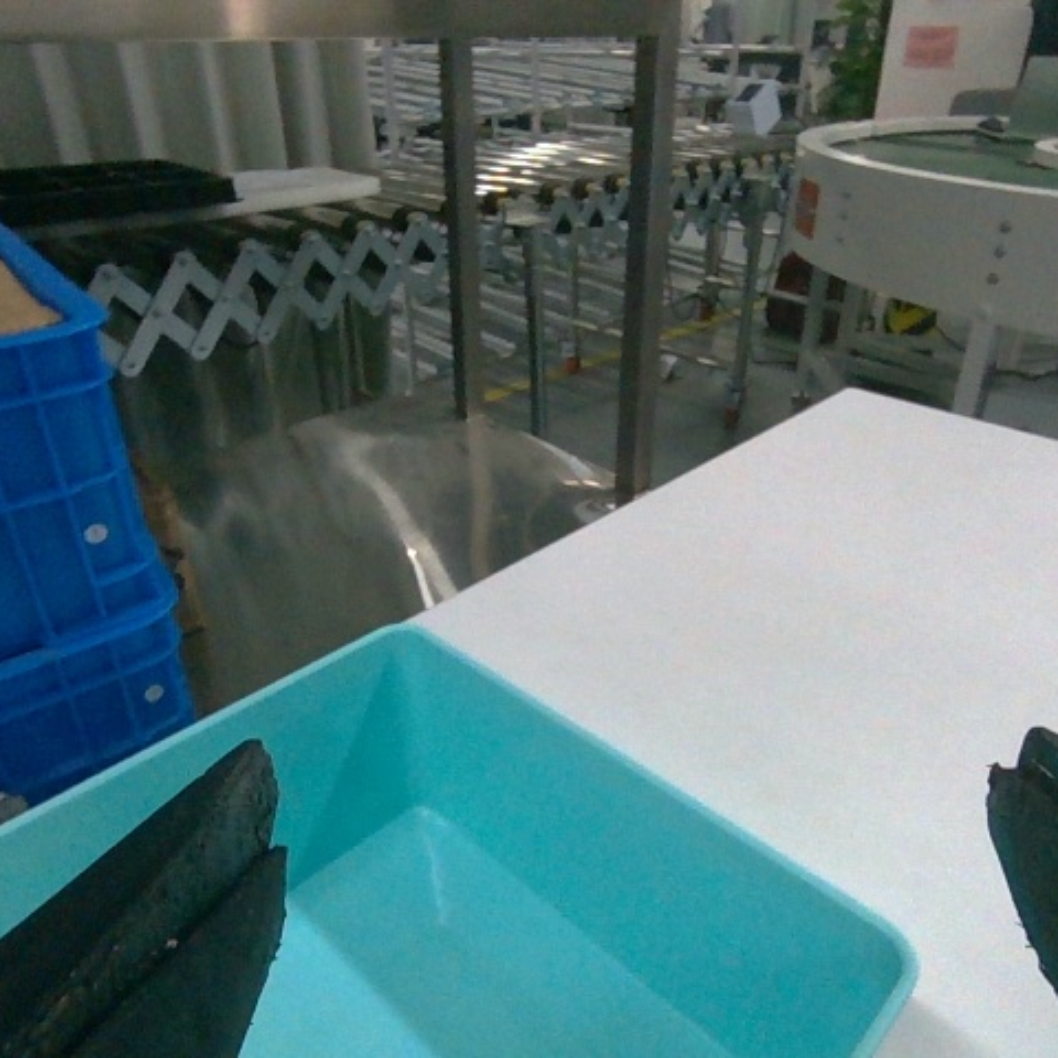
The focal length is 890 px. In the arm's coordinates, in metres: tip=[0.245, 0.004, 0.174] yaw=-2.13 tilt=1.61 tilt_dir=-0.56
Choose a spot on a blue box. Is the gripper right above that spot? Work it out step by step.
Blue box: at (574, 882)
Where the gripper would land: below the image
Gap right in the image ≈ -0.008 m
Gap up in the image ≈ 0.172 m
Image right, in the arm's axes = (cos(yaw), sin(yaw)) = (cos(-2.13), sin(-2.13)) = (-0.531, -0.848)
Image up, in the arm's axes = (-sin(yaw), cos(yaw)) = (0.848, -0.531)
Move = gap right * image right + gap up * image up = -0.008 * (-0.531, -0.848) + 0.172 * (0.848, -0.531) = (0.150, -0.085) m
Goal = tip + move = (0.245, 0.004) + (0.150, -0.085) = (0.395, -0.081) m
Length of the move = sqrt(0.150^2 + (-0.085)^2) = 0.172 m
Lined up (within 0.02 m)? 0.172 >= 0.02, so no
